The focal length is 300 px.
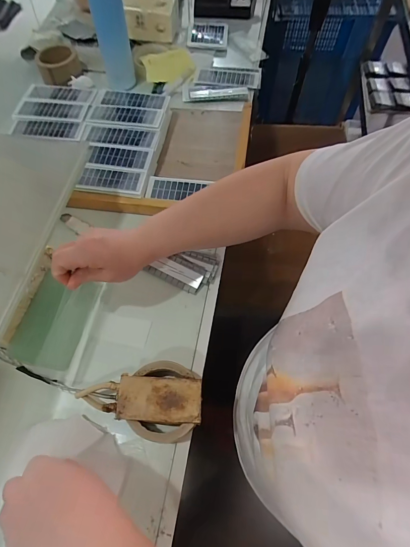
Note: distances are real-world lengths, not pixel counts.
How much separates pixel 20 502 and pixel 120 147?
54.8 centimetres

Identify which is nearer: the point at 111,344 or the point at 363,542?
the point at 363,542

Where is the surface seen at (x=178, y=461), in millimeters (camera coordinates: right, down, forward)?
(-33, 232, 336)

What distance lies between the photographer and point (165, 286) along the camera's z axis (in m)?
0.47

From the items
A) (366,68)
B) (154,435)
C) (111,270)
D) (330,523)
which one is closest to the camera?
(330,523)

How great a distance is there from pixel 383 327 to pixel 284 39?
5.398 feet

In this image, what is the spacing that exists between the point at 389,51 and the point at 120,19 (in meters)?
1.45

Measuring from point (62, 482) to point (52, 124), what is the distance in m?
0.62

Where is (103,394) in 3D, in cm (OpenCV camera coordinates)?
(-13.2, 15.7, 35.6)

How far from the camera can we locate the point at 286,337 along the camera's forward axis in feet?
1.05

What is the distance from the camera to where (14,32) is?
2.822ft

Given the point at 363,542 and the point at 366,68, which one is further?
the point at 366,68

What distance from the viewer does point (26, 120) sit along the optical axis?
60.2 cm

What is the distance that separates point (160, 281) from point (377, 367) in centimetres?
32.1

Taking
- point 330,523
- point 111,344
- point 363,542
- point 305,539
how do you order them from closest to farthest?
1. point 363,542
2. point 330,523
3. point 305,539
4. point 111,344

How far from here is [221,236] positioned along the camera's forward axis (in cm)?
39.9

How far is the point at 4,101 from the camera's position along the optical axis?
100.5 cm

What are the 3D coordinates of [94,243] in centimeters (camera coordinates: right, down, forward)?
(-13.0, -3.1, 34.7)

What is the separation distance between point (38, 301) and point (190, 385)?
0.24 metres

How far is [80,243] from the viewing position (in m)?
0.34

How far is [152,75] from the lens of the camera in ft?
2.54

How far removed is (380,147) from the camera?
0.954 feet

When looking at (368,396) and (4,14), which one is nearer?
(368,396)
